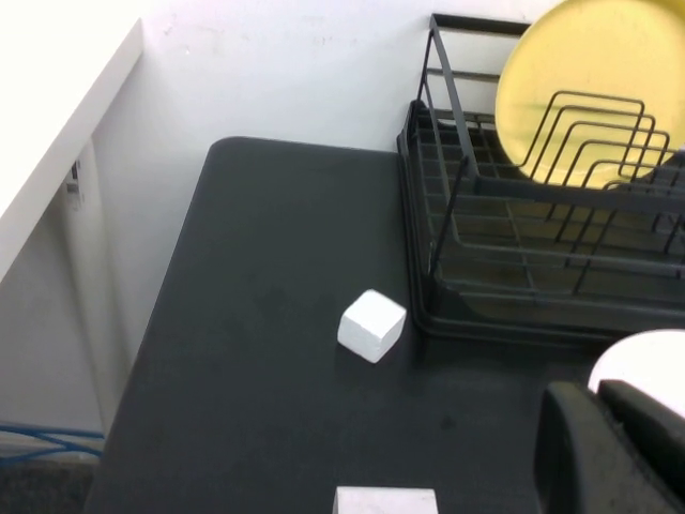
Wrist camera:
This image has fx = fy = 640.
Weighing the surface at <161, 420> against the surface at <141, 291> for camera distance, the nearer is the surface at <161, 420>.
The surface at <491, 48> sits 27 inches from the camera.
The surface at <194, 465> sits 15 inches from the camera.
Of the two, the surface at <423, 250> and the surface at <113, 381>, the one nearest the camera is the surface at <423, 250>.
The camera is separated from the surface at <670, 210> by 17 inches.
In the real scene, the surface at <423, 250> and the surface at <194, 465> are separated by 10 inches, point to point.
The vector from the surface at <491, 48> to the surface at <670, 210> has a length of 13 inches.
